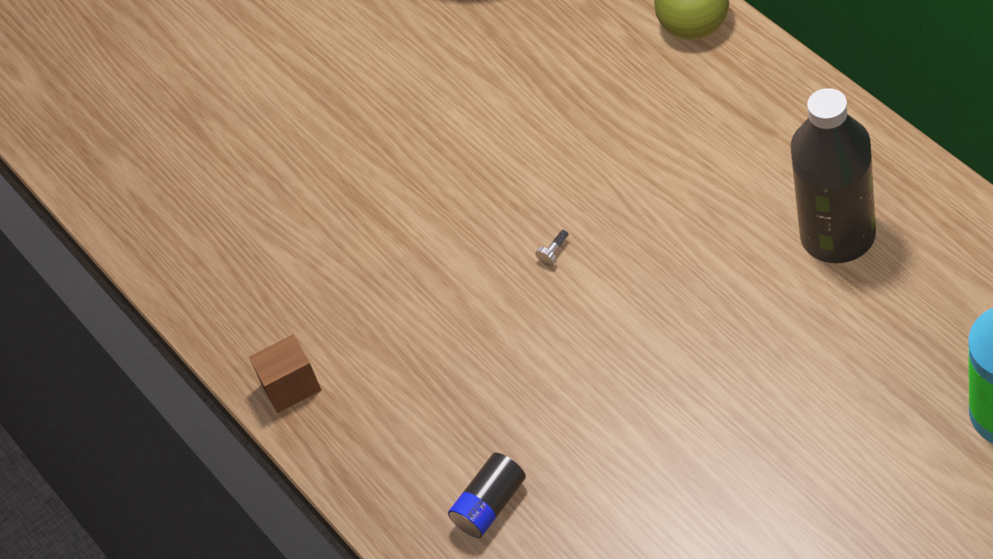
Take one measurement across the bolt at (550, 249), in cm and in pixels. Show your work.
True size ≈ 3.6 cm
Edge pixels: (541, 262), (566, 231)
Apparent size = √((566 - 541)² + (262 - 231)²) = 40 px
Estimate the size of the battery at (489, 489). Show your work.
True size ≈ 6.7 cm
Edge pixels: (461, 529), (512, 460)
Apparent size = √((512 - 461)² + (529 - 460)²) = 86 px
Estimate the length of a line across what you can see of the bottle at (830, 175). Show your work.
True size ≈ 6.1 cm
Edge pixels: (794, 178), (871, 173)
Apparent size = √((871 - 794)² + (178 - 173)²) = 77 px
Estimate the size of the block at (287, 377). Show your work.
True size ≈ 5.2 cm
Edge pixels: (271, 345), (299, 400)
Apparent size = √((299 - 271)² + (400 - 345)²) = 62 px
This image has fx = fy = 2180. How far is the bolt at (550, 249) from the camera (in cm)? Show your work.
Distance = focal length · true size / apparent size = 2180 · 3.6 / 40 = 196.2 cm
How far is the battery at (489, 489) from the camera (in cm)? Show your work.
Distance = focal length · true size / apparent size = 2180 · 6.7 / 86 = 169.8 cm
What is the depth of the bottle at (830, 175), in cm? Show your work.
Distance = focal length · true size / apparent size = 2180 · 6.1 / 77 = 172.7 cm
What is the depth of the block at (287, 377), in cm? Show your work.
Distance = focal length · true size / apparent size = 2180 · 5.2 / 62 = 182.8 cm
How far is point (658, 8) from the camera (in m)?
1.950
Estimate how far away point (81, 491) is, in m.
2.091
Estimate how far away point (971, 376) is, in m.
1.641
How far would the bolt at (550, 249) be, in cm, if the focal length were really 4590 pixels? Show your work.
Distance = focal length · true size / apparent size = 4590 · 3.6 / 40 = 413.1 cm
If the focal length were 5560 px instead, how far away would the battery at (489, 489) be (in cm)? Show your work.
Distance = focal length · true size / apparent size = 5560 · 6.7 / 86 = 433.2 cm
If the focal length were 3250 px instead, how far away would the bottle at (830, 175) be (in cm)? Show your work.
Distance = focal length · true size / apparent size = 3250 · 6.1 / 77 = 257.5 cm
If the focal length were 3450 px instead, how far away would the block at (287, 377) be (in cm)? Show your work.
Distance = focal length · true size / apparent size = 3450 · 5.2 / 62 = 289.4 cm
